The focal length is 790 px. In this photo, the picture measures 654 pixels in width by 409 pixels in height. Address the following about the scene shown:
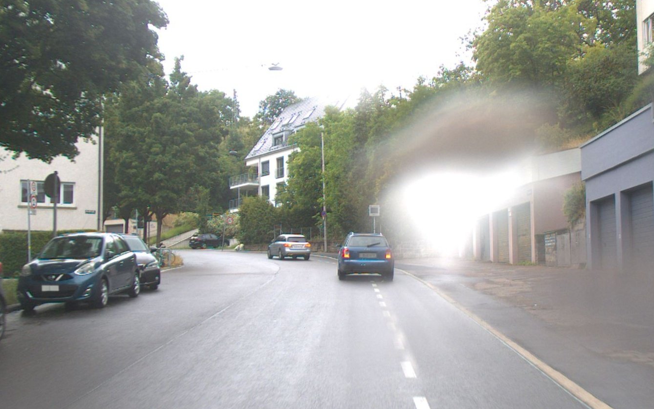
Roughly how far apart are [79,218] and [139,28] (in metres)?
29.2

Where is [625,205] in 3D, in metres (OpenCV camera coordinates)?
(8.38, 0.01, 21.73)

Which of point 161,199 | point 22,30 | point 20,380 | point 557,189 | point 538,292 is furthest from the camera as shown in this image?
point 161,199

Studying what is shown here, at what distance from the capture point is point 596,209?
24.6m

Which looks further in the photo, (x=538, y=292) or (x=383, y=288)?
(x=383, y=288)

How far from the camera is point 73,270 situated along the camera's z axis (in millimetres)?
16413

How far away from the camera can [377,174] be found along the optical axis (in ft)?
165

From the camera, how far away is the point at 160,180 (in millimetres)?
43954

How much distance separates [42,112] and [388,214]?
30134 millimetres

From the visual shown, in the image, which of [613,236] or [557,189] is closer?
[613,236]

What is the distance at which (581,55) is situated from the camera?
41.1 m

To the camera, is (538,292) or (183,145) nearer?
(538,292)

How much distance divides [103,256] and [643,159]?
44.0 ft

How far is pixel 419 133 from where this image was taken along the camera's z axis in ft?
222

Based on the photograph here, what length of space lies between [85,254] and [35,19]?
5.48 metres

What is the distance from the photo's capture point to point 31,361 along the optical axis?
32.4 feet

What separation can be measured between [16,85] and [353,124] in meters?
41.6

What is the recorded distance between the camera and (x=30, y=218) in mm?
43648

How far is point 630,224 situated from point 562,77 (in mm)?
18126

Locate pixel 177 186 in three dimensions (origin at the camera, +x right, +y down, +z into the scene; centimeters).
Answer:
(-819, -95, 4422)

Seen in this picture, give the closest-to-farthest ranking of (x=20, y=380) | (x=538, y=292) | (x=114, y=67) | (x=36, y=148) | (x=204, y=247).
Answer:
(x=20, y=380) < (x=114, y=67) < (x=538, y=292) < (x=36, y=148) < (x=204, y=247)

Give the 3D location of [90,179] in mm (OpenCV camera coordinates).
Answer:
(-13098, -1295, 45148)

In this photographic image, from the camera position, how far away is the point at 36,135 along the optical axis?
20843 millimetres
